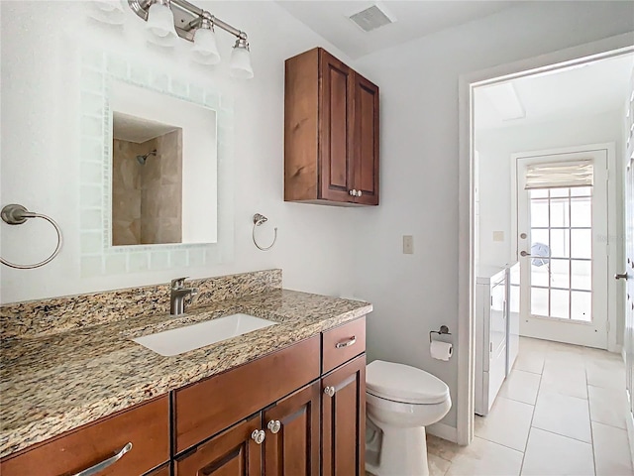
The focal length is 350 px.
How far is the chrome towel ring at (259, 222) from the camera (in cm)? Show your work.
Edges: (262, 214), (262, 251)
Actual size ≈ 18.5 cm
Size in the image = 251 - 214 = 37 px
Distance from the camera = focal length × actual size / size in the image = 350 × 18.5 / 37 = 175.0 cm
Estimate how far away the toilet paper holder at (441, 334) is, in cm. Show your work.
Edges: (429, 333), (452, 333)
Actual size ≈ 13.7 cm
Size in the image = 452 - 429 = 23 px
Distance from the camera = focal length × actual size / size in the image = 350 × 13.7 / 23 = 208.5 cm
